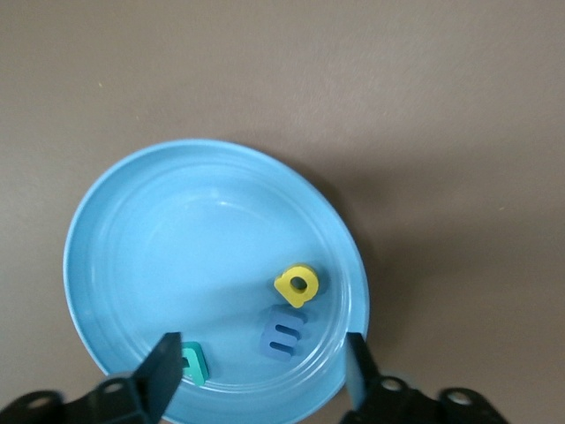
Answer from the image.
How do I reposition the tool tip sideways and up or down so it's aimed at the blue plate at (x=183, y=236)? Left 56 millimetres; up 44 millimetres
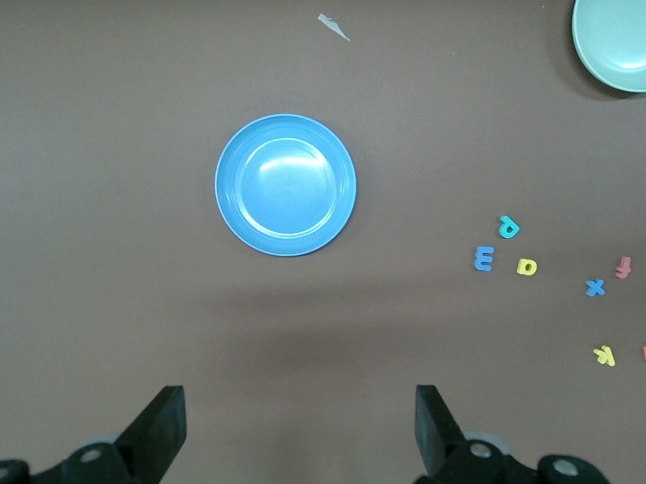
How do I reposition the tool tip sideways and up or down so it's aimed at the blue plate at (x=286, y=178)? Left 48 millimetres; up 124 millimetres
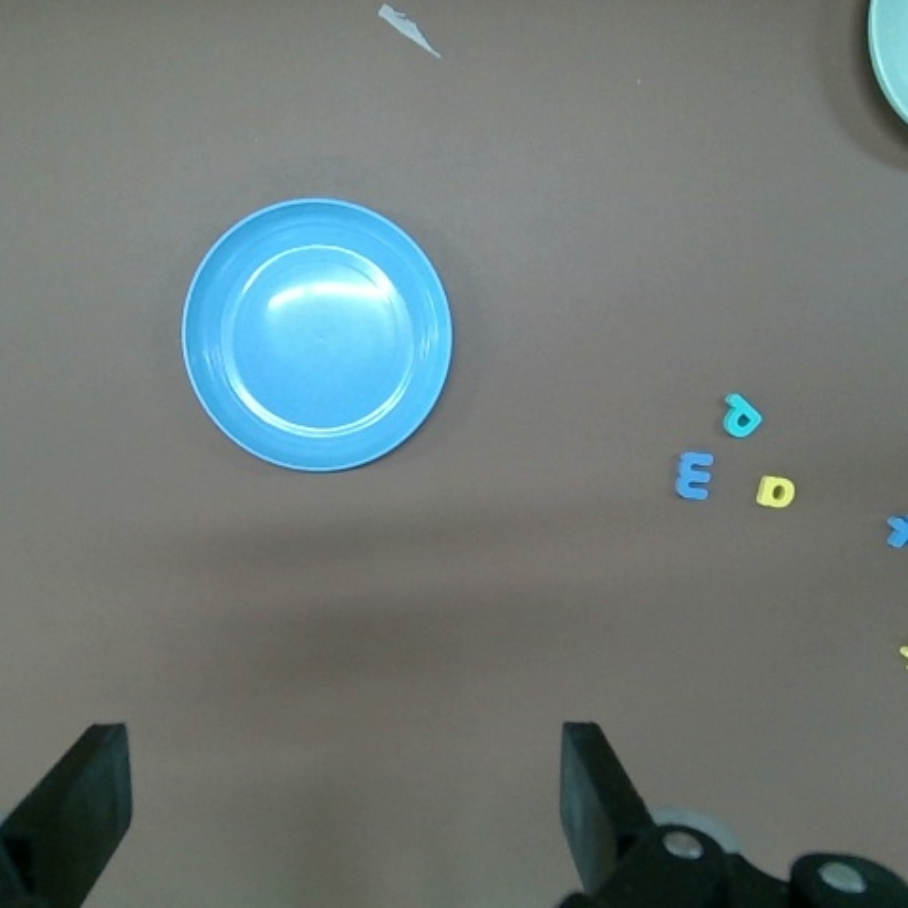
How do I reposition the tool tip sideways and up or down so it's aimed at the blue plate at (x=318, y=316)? Left 47 millimetres; up 137 millimetres
